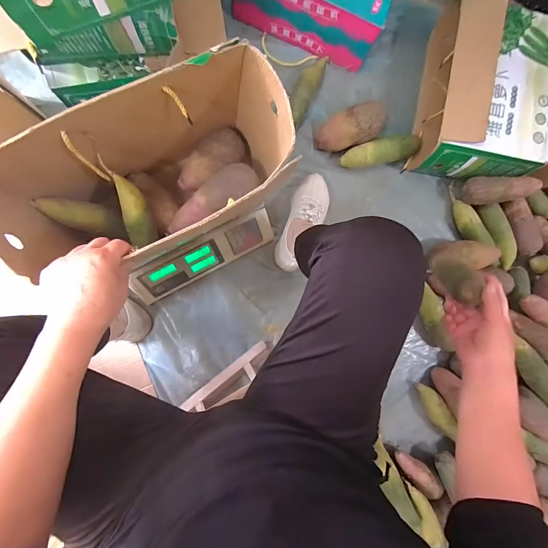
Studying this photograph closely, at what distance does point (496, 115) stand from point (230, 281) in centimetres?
71.5

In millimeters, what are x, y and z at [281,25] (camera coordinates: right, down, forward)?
(17, -597, 698)

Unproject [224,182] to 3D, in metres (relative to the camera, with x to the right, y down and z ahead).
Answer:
(-0.086, -0.159, 0.507)

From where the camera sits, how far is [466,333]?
426 mm

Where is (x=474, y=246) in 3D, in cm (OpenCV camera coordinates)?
(50.7, -7.1, 73.5)

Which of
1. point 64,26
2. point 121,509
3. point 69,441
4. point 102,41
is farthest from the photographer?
point 102,41

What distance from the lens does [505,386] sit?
37.1cm

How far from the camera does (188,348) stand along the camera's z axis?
2.282 ft

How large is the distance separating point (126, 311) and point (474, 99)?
2.851 ft

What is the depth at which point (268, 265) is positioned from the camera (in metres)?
0.714

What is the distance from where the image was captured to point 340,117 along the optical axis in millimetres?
680

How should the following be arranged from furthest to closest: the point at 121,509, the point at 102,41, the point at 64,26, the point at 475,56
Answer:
the point at 475,56, the point at 102,41, the point at 64,26, the point at 121,509

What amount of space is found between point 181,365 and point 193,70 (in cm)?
58.5

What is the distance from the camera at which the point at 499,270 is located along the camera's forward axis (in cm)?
76.0

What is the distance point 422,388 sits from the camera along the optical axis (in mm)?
772

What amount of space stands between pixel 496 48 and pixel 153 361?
3.480ft

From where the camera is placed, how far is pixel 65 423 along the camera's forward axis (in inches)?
10.68

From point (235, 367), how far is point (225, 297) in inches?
6.69

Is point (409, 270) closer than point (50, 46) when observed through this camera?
Yes

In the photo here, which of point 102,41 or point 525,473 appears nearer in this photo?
point 525,473

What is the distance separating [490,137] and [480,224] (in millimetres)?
214

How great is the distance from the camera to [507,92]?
659 millimetres
